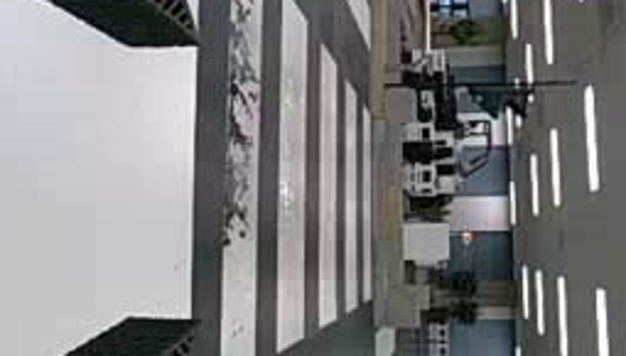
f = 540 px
* **deeper object, the surface at (x=364, y=74) vs the surface at (x=524, y=25):** The surface at (x=524, y=25).
* **depth reading for the surface at (x=266, y=239):** 3.01 meters.
* **camera range to the surface at (x=369, y=271):** 6.18 meters.
* **the surface at (x=249, y=219) depth:** 2.79 meters.
* **which nearer the surface at (x=337, y=160) or the surface at (x=487, y=8):** The surface at (x=337, y=160).
* **3D distance between the surface at (x=524, y=25) and the surface at (x=487, y=8):** 1.54 meters.
* **real distance the surface at (x=369, y=271) to the surface at (x=249, y=219):** 3.63 meters.
* **direct distance the surface at (x=364, y=74)–the surface at (x=337, y=160):** 1.93 meters.
